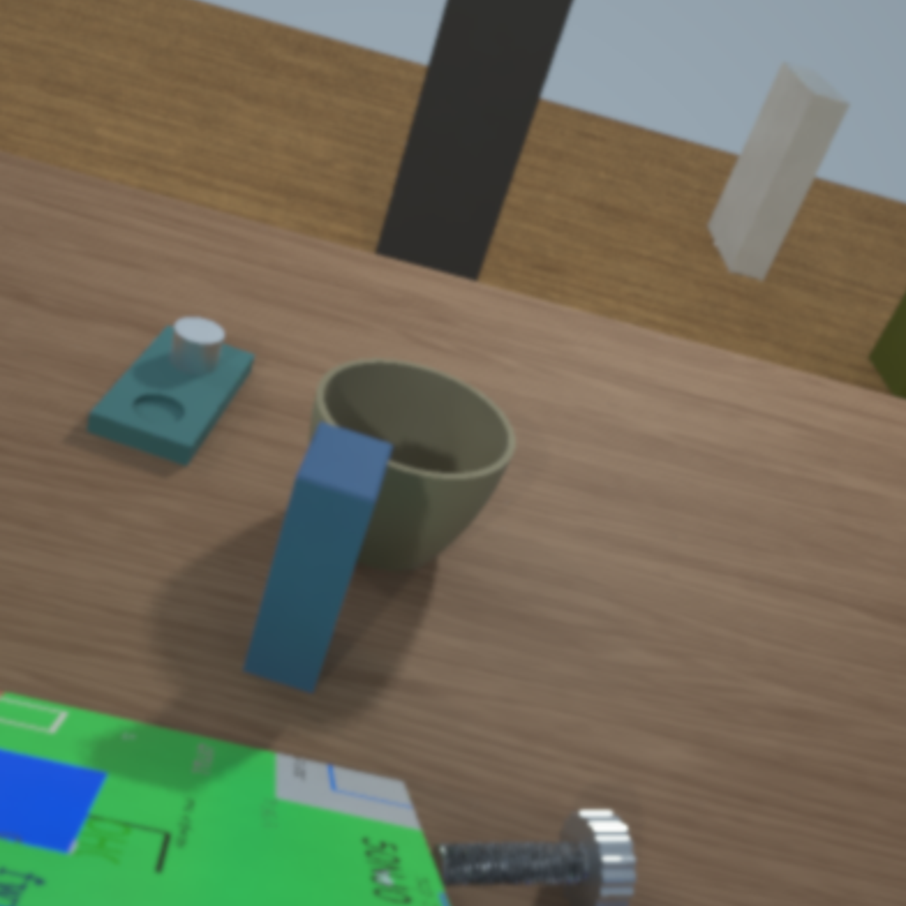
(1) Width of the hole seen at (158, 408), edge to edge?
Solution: 0.019 m
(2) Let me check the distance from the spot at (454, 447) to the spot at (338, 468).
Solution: 0.115 m
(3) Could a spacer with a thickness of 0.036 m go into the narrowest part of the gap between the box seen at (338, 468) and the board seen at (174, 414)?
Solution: yes
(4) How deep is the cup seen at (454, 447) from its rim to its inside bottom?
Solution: 0.042 m
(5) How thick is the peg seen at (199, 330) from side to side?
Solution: 0.019 m
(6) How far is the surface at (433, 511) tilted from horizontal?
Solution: 82°
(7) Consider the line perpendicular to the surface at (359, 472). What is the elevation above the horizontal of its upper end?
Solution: 90°
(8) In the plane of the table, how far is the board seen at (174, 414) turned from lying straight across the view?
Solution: 81°
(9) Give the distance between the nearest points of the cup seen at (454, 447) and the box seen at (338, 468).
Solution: 0.023 m
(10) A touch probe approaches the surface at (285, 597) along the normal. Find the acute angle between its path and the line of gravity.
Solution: 90°
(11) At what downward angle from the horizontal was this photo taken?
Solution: 32°
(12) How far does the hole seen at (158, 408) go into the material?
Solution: 0.003 m
